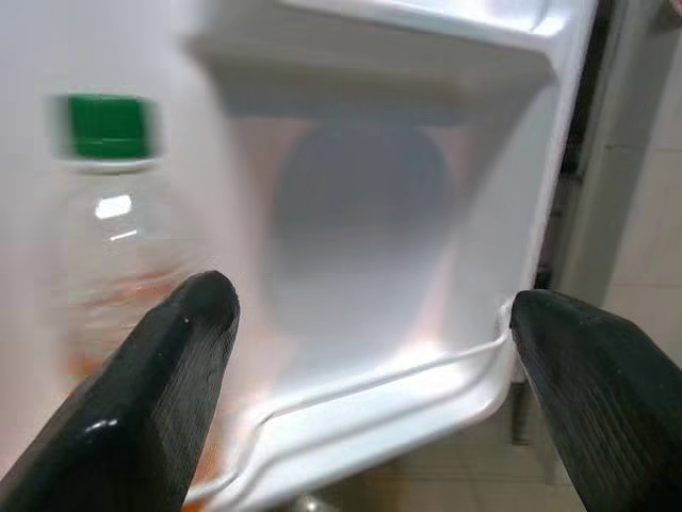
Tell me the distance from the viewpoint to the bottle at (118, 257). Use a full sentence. From where the picture was taken, the bottle at (118, 257) is about 15.5 cm away.
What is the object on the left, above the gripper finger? It is a clear plastic bottle with a green cap.
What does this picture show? A gripper with two dark fingers is in front of a pale, shiny molded panel with a recess, with a green-capped bottle on the left and a tiled floor in the background.
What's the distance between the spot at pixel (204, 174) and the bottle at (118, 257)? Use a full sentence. Measured in 3D, the distance from the spot at pixel (204, 174) to the bottle at (118, 257) is 7.8 cm.
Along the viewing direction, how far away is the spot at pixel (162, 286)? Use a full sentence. Judging by eye, the spot at pixel (162, 286) is 16.5 cm from the camera.
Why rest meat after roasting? Resting helps the meat keep its juices when it is cut.
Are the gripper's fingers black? Yes, they're black.
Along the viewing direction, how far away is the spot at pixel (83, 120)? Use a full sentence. The camera is separated from the spot at pixel (83, 120) by 14.1 cm.
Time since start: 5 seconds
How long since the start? 5 seconds.
